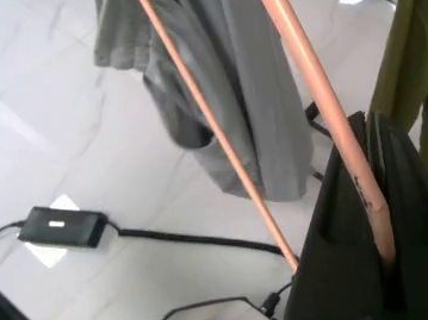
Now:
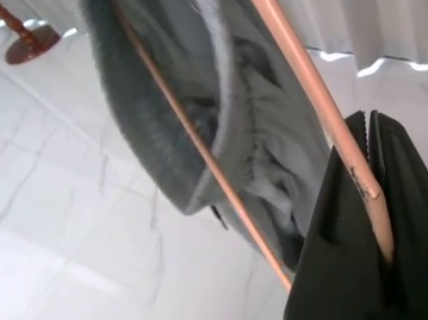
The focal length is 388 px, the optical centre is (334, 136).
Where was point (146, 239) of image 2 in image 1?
[88, 95]
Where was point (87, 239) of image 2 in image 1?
[26, 78]
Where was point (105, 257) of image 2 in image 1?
[42, 100]
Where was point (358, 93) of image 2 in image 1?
[334, 18]
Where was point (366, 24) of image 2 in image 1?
out of view
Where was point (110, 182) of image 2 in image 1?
[61, 29]
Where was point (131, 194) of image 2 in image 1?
[82, 48]
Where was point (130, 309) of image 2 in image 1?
[58, 154]
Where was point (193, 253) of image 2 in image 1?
[133, 121]
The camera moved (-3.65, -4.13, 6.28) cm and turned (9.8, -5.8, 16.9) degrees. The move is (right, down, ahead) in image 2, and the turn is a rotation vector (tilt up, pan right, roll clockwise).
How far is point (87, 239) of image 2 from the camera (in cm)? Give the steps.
Same point in image 1: (26, 78)
Lens distortion: too large to triangulate
Depth ≈ 148.2 cm
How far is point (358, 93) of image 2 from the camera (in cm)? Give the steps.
Same point in image 1: (334, 18)
Lens distortion: small
With the camera's turn undone = (334, 18) rotated by (-9.8, 5.8, -16.9) degrees = (349, 86)
Shift in x = 349 − 358 = -9 px, too small to triangulate
Depth ≈ 162.4 cm
